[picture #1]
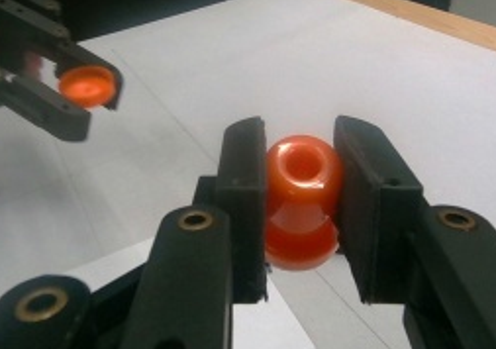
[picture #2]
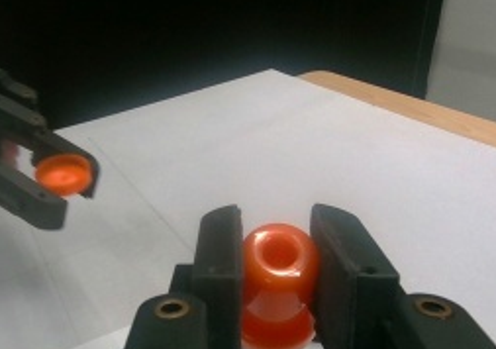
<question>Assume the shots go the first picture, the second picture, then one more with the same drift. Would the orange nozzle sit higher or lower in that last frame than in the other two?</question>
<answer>lower</answer>
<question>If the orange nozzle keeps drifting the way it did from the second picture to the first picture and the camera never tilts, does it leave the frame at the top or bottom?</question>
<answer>top</answer>
